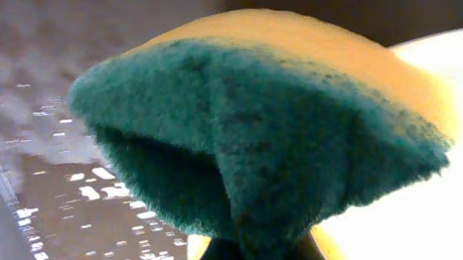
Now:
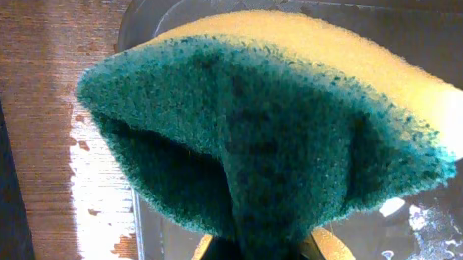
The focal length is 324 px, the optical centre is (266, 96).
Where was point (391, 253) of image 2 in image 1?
out of view
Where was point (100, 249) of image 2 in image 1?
out of view
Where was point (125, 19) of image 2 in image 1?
out of view
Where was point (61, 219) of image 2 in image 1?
out of view
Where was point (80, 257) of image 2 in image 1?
out of view
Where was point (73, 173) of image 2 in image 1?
out of view
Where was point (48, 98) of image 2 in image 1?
out of view
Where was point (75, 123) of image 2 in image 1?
out of view
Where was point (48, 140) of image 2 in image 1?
out of view
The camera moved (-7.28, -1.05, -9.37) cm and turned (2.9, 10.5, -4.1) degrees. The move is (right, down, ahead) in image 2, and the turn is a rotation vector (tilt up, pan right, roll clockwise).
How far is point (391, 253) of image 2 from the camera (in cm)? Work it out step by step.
Match in image 1: out of view, so can't triangulate
Depth ~ 24.6 cm
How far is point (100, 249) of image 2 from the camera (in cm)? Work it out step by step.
Match in image 1: out of view, so can't triangulate
Depth ~ 24.6 cm
